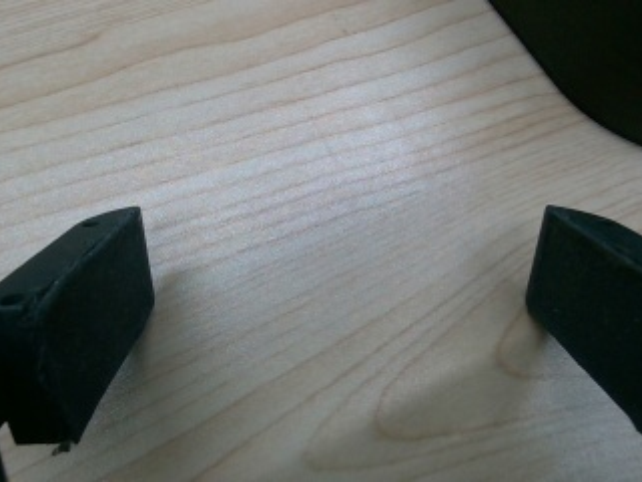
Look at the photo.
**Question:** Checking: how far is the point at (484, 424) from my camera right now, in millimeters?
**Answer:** 89 millimeters

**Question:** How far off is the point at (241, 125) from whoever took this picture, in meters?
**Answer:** 0.117 meters

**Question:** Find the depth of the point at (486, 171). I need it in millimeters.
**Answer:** 113 millimeters

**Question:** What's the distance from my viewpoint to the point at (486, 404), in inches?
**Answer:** 3.6 inches

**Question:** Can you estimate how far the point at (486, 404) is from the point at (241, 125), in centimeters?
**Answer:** 8.9 centimeters

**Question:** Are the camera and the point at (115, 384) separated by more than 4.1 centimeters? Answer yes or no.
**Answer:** Yes

